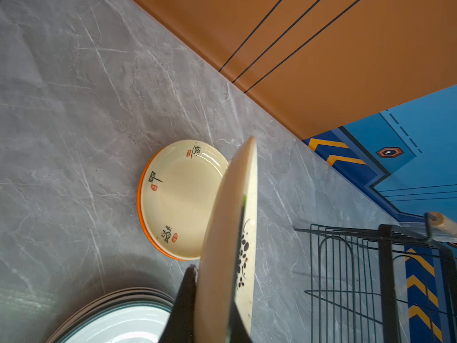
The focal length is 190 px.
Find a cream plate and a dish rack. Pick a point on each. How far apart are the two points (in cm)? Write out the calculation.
Cream plate: at (185, 170), depth ≈ 28.3 cm
Dish rack: at (356, 303), depth ≈ 46.3 cm
Gap in the image plane ≈ 49.7 cm
Depth gap = 46.3 − 28.3 = 18.0 cm
Straight-line distance = √(gap in the image plane² + depth gap²) = √(49.7² + 18.0²) = 52.9 cm
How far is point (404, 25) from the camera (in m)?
0.254
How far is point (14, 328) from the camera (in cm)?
18.8
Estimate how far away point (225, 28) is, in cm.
32.8
